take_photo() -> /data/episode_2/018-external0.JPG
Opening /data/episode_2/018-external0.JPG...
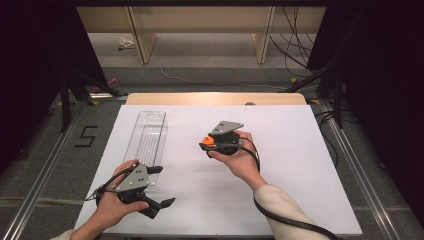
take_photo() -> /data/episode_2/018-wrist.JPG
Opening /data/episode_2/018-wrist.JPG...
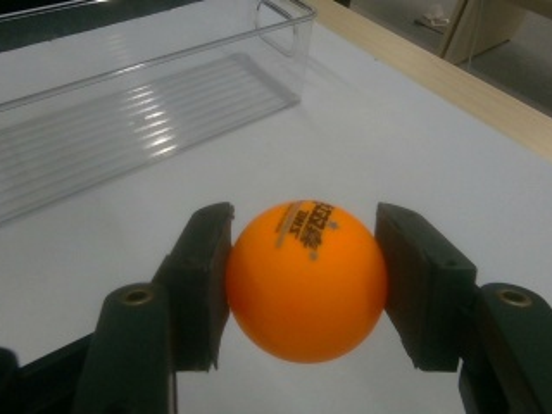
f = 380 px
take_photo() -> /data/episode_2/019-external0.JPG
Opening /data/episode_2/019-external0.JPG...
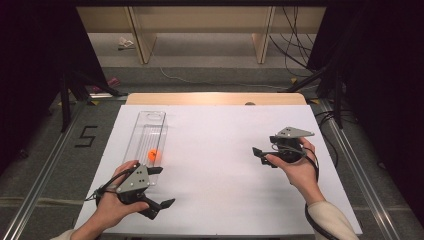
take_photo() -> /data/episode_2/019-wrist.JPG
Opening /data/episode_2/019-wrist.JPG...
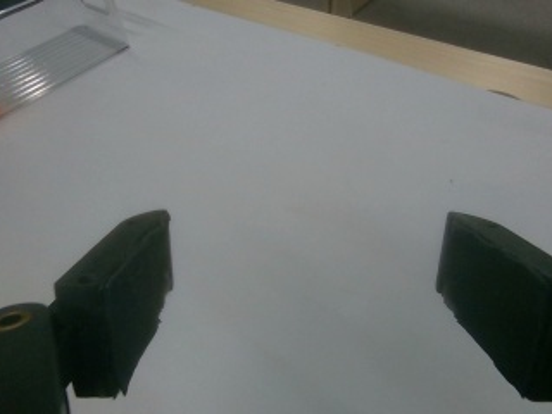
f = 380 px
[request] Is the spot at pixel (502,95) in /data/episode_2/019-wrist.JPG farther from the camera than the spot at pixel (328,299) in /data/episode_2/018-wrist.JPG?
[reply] Yes.
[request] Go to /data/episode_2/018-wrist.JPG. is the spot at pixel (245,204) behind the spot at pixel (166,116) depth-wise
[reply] No.
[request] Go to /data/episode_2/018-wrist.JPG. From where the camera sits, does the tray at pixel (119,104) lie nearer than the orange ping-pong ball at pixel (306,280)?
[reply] No.
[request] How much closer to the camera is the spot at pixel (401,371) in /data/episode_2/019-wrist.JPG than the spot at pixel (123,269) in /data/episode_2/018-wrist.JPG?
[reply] 2.7 cm.
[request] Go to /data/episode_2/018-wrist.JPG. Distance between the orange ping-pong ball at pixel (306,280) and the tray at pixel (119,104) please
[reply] 27.4 cm.
